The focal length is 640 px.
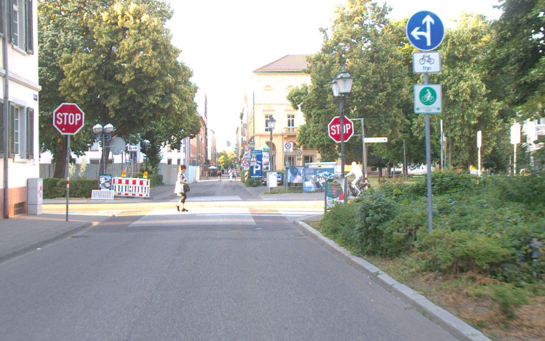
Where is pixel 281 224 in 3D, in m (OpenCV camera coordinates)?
(0.27, 1.53, 19.03)

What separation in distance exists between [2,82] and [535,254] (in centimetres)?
1571

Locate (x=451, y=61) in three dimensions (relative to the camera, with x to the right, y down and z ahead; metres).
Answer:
(11.14, -6.47, 40.50)

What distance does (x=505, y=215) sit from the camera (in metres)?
8.85

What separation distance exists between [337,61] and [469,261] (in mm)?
41601

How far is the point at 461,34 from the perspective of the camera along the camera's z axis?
39.3m

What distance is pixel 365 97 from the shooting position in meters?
50.0

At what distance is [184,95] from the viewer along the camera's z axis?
3691cm

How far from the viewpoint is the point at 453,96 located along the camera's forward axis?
37928 mm

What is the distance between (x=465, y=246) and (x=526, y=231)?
999mm

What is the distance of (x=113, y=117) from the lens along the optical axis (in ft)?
118

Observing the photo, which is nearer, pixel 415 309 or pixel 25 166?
pixel 415 309

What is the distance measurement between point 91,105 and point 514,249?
39.4 m

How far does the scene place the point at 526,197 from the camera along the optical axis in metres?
11.0

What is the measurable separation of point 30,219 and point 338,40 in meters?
35.2

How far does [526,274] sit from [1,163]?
15271 millimetres

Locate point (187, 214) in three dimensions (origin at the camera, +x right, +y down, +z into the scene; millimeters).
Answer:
(-2964, 1483, 22485)

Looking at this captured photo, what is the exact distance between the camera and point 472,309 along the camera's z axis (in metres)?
6.85

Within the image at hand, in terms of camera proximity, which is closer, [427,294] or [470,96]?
[427,294]

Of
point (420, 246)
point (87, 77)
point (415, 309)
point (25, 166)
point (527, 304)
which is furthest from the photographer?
point (87, 77)

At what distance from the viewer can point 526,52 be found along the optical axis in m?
12.0

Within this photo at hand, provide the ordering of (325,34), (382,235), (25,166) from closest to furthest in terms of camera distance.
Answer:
(382,235)
(25,166)
(325,34)
